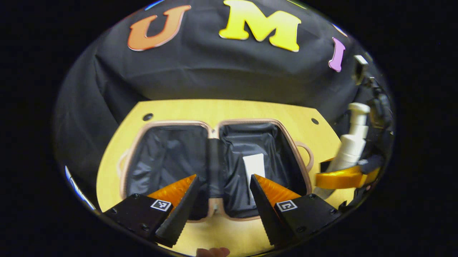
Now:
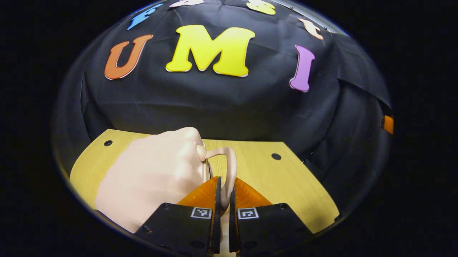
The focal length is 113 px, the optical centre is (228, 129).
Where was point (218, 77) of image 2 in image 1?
[274, 49]
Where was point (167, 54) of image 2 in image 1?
[218, 22]
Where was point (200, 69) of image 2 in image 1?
[257, 39]
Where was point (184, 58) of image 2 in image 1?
[240, 28]
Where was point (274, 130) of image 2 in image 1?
[311, 99]
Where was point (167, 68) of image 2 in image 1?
[221, 34]
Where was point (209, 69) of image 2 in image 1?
[266, 40]
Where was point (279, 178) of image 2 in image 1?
[319, 140]
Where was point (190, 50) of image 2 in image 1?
[245, 21]
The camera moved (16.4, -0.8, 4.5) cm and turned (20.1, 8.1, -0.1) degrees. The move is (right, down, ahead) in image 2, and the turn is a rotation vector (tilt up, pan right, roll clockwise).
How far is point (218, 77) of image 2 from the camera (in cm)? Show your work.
In image 1: (274, 49)
Lens distortion: too large to triangulate
Depth ~ 38.5 cm
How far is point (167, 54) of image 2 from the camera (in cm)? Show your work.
In image 1: (218, 22)
Lens distortion: too large to triangulate
Depth ~ 29.5 cm
